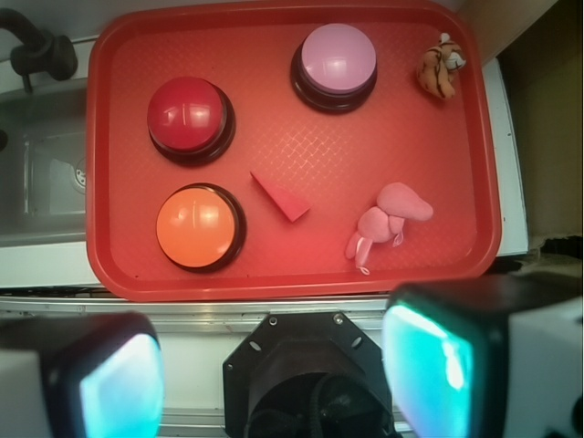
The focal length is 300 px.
Is the surface at <534, 213> nearer than 70 cm to the camera or not? Write 1 for yes and 0 for no. -> 1
What is the distance between the surface at <534, 213> and the surface at <230, 289>, measured point to point, in centimeters? Roughly is fine. -> Roughly 33 cm
Give me the range from the camera to the surface at <194, 297>. In centimeters, please. Roughly is fine. -> Roughly 28 cm
depth of the surface at <230, 289>
In centimeters, please. Roughly is fine. -> Roughly 29 cm
What's the camera depth reading for the surface at <53, 151>, in centimeters? Roughly is fine. -> Roughly 31 cm
If I'm looking through this camera, how far away is the surface at <122, 195>, in centimeters? Roughly is fine. -> Roughly 31 cm
Estimate how far the surface at <558, 194> lies from the surface at <208, 224> in the physical scene. In centimeters, please. Roughly is fine. -> Roughly 34 cm
